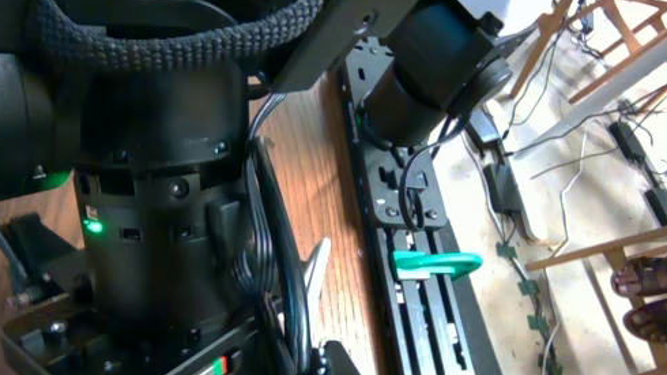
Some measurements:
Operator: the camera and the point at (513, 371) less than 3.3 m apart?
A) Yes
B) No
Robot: A
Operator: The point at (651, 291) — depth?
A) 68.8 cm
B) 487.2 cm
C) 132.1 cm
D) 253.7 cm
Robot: C
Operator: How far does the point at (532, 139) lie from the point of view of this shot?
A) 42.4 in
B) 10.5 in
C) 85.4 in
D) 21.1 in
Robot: C
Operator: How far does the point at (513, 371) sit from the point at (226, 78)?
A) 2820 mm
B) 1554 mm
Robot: B
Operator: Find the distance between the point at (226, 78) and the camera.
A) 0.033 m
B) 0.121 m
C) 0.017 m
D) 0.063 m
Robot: B
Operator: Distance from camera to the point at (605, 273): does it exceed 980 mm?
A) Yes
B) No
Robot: A
